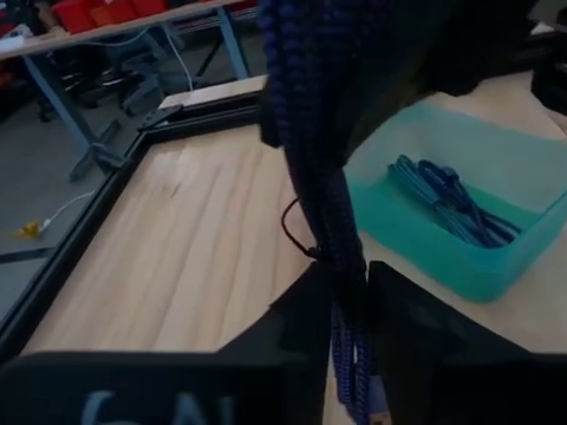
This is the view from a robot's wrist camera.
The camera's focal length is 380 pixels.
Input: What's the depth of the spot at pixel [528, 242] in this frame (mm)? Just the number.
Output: 239
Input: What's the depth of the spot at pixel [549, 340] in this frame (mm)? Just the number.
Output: 229
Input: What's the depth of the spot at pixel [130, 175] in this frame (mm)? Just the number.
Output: 553
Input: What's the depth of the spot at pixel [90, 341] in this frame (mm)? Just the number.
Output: 342
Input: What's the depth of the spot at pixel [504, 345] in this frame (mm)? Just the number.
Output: 59
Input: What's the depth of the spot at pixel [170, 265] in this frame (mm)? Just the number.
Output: 388
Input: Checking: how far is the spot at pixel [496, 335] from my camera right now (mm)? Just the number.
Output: 62
